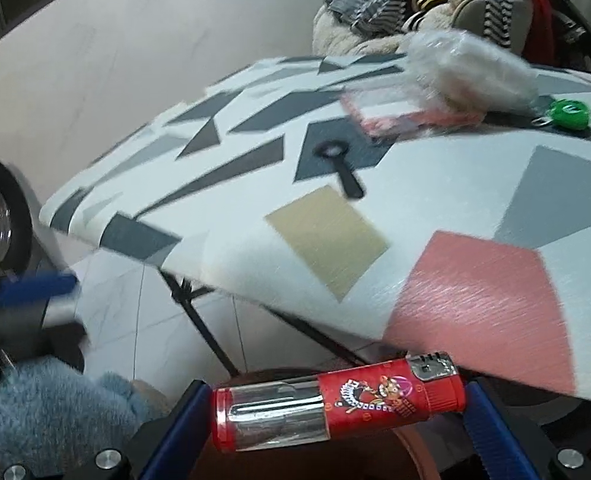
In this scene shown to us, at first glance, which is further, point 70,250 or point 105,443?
point 70,250

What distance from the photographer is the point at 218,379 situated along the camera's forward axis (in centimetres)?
73.7

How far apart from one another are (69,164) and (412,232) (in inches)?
54.05

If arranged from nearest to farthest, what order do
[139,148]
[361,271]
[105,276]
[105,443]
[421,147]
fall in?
[361,271], [421,147], [105,443], [139,148], [105,276]

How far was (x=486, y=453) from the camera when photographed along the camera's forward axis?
0.08m

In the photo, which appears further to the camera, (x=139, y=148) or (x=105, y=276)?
(x=105, y=276)

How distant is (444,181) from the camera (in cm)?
21.6

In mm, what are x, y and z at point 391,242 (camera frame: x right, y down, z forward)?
(49, 1, 182)

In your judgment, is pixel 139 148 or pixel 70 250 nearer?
pixel 139 148

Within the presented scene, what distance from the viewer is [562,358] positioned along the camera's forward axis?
109mm

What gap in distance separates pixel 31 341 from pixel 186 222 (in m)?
0.15

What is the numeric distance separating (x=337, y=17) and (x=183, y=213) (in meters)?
0.96

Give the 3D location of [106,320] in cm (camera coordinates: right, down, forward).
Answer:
(-59.4, 22.8, 100.6)

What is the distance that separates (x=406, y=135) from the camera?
0.28m

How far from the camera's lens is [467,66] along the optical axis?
0.24 metres

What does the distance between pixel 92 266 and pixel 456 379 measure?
4.861 ft

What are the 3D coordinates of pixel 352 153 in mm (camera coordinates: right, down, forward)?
(43, -67, 275)

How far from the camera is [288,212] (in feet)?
0.75

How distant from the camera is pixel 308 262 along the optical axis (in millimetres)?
188

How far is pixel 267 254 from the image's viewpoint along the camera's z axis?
0.663 feet

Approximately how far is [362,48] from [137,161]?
0.72m

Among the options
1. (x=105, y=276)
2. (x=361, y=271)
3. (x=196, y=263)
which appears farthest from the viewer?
(x=105, y=276)

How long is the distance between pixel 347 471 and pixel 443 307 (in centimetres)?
37.5
